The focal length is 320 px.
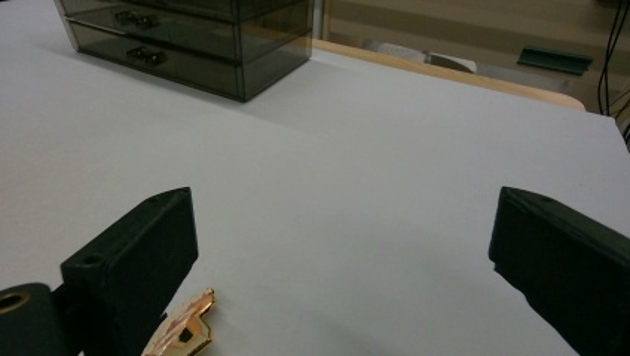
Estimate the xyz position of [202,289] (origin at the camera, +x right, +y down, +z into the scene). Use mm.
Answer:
(-52, 53, 151)

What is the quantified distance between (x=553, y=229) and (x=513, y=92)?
0.383 metres

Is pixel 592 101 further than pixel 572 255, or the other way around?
pixel 592 101

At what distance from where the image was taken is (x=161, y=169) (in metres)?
0.215

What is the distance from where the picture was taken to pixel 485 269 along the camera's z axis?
6.64 inches

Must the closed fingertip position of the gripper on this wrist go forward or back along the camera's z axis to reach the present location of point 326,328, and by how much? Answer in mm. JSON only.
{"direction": "forward", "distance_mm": 28}

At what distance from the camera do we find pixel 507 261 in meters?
0.087

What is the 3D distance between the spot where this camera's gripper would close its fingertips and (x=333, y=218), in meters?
0.080

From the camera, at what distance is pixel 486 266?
170 millimetres

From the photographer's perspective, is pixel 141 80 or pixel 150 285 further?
pixel 141 80

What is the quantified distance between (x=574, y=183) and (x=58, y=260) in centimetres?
32.2

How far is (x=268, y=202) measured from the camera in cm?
19.7

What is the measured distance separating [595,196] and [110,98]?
0.389 m

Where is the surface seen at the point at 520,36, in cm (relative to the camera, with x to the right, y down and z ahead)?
(73.7, -50.6, 114.5)

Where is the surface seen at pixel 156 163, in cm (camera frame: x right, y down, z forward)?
(-10.8, -0.9, 22.0)

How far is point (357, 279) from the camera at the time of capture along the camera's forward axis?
0.525ft

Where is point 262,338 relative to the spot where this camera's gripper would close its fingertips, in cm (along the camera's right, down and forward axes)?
(-3.1, 6.2, 2.3)

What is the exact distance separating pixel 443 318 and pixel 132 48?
349mm

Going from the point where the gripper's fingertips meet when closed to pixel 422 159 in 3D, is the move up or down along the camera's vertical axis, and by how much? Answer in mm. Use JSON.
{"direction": "up", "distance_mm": 20}

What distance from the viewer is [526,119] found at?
0.298 meters

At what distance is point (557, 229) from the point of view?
0.071m

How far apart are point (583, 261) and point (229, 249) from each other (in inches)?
5.71

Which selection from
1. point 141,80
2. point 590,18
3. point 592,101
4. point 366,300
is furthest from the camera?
point 592,101

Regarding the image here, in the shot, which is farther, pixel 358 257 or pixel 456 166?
pixel 456 166

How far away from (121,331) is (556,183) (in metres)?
0.268

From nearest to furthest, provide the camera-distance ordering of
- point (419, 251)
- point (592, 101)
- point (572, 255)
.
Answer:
point (572, 255) < point (419, 251) < point (592, 101)

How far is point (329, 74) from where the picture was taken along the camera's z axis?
35.2cm
